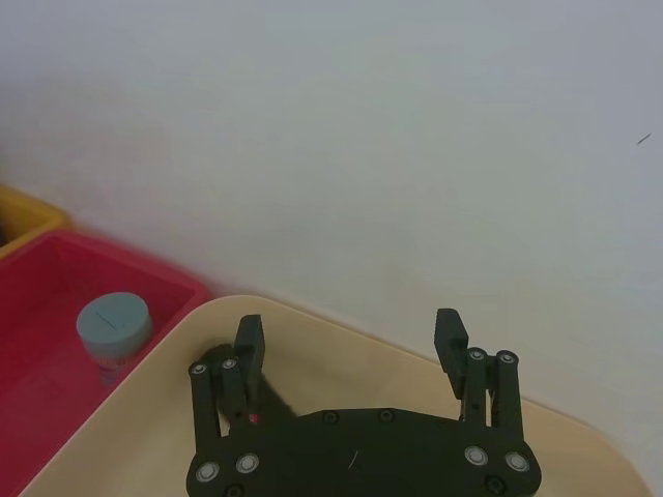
The depth of the spot at pixel 346,326 is 340 millimeters.
The distance separating the spot at pixel 325,192 and the spot at pixel 332,385 is roughly 187 millimeters.
Looking at the spot at pixel 577,103 and the spot at pixel 332,385, what sits nearer the lens is the spot at pixel 577,103.
The spot at pixel 317,194 has a depth from the camera of 271 millimeters.
Taking depth into account, the spot at pixel 317,194 and the spot at pixel 577,103 are 154 millimeters apart.
The spot at pixel 109,152 appears at a camera distance of 349 millimeters.
